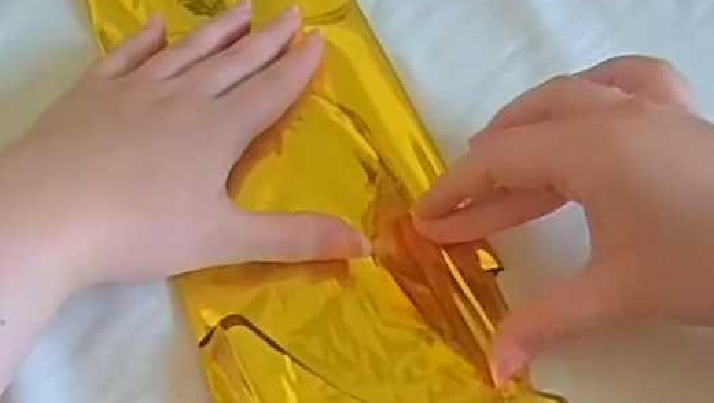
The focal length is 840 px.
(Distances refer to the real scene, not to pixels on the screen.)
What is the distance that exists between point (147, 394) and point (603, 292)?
0.540ft

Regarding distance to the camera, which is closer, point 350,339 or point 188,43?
point 350,339

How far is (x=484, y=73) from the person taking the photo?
40.2cm

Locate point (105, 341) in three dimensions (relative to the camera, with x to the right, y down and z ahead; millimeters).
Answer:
(-93, 52, 306)

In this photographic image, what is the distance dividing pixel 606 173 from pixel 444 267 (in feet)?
0.255

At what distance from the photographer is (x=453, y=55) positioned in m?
0.406

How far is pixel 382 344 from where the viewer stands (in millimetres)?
316

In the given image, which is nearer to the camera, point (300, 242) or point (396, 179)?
point (300, 242)

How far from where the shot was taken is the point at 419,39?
1.341ft

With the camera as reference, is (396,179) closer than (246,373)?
No

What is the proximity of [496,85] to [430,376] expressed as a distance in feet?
0.496

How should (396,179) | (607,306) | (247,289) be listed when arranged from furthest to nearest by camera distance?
(396,179), (247,289), (607,306)

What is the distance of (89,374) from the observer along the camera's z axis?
0.974 feet

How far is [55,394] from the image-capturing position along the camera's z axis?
290 mm

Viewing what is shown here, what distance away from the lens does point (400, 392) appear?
0.307 meters

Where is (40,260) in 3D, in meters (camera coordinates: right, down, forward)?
(-0.105, 0.020, 0.274)

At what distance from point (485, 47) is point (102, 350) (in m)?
0.229

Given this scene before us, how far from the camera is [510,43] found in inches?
16.35

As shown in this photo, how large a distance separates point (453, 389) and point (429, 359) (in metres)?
0.014

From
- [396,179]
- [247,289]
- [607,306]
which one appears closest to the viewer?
[607,306]

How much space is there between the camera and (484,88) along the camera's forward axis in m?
0.396

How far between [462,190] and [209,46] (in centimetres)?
13.5

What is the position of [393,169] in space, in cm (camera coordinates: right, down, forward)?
(1.5, -1.3, 36.0)
